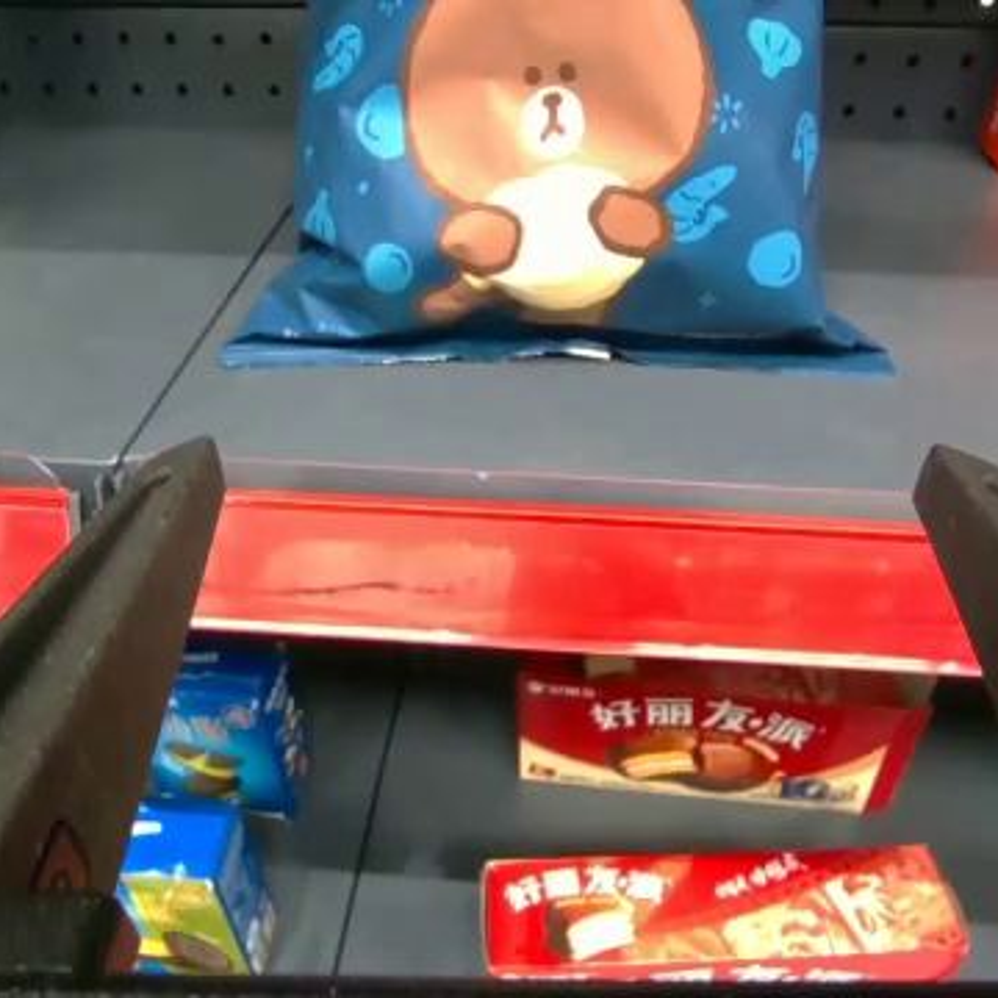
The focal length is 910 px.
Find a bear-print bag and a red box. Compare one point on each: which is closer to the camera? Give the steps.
Bear-print bag: at (555, 203), depth ≈ 26.3 cm
Red box: at (741, 916), depth ≈ 46.8 cm
Depths: 26.3 < 46.8
Closer: bear-print bag
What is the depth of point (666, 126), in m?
0.257
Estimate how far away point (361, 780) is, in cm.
63.5
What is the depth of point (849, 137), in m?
0.474
